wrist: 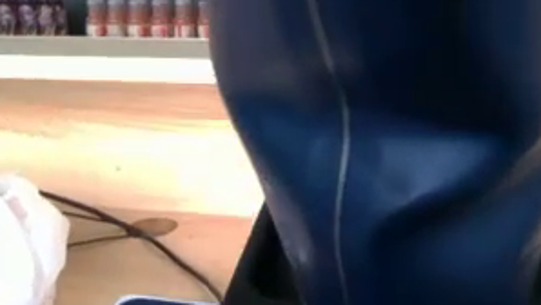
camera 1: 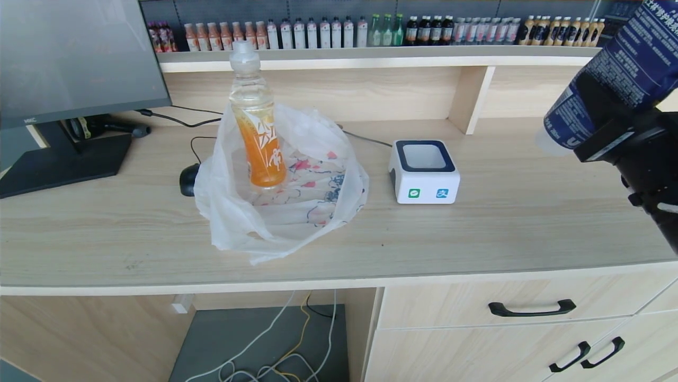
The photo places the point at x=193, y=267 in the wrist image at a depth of 20.6 in.
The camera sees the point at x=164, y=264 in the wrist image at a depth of 21.0 in.
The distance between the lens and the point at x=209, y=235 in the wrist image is 22.8 in.
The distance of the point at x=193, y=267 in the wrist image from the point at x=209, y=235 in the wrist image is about 2.3 in.
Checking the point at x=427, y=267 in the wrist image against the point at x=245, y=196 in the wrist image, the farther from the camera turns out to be the point at x=245, y=196 in the wrist image.
